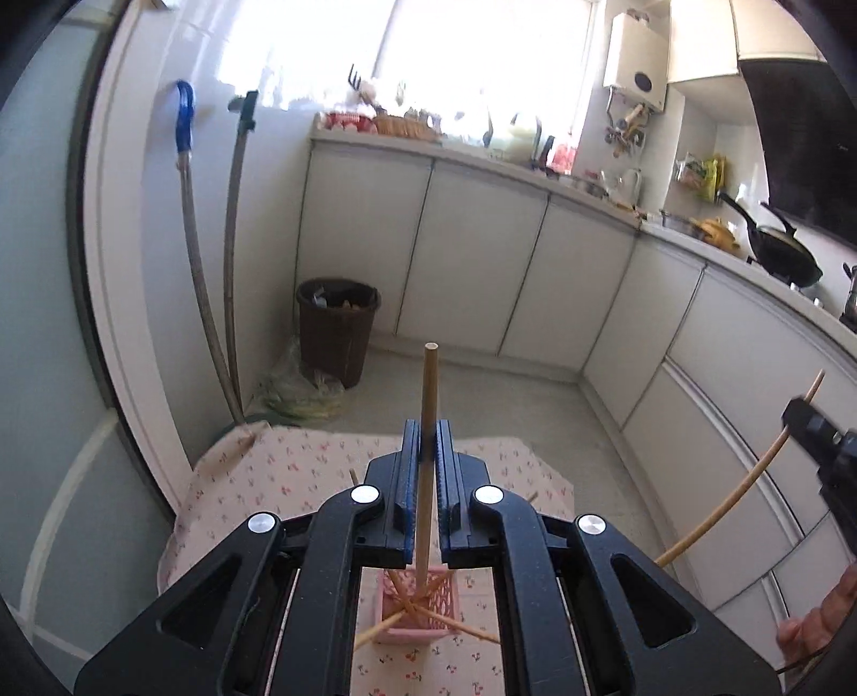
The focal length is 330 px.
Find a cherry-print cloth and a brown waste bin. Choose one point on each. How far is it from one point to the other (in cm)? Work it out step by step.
Cherry-print cloth: at (284, 472), depth ≈ 43.9 cm
Brown waste bin: at (335, 332), depth ≈ 90.5 cm
Difference in the image plane ≈ 23.9 cm
Depth difference = 90.5 - 43.9 = 46.6 cm
Distance = sqrt(difference in the image plane^2 + depth difference^2) = sqrt(23.9^2 + 46.6^2) = 52.4 cm
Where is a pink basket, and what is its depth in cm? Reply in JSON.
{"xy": [406, 632], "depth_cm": 21.0}
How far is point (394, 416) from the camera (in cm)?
99.8
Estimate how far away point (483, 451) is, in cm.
56.9
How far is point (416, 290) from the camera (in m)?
1.151
